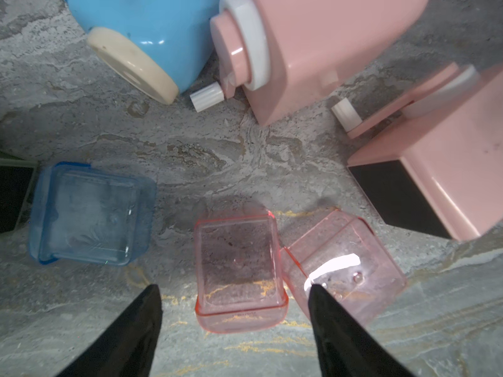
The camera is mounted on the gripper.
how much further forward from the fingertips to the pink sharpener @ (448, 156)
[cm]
2.8 cm
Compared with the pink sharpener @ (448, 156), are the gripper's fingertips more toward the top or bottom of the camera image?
bottom
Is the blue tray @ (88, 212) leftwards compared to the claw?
yes
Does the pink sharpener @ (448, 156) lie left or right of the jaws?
right
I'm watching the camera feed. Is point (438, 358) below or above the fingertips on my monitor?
below
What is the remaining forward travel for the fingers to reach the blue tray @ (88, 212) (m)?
0.036 m
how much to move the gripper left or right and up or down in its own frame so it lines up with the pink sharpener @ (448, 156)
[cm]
right 9.7 cm, up 5.3 cm
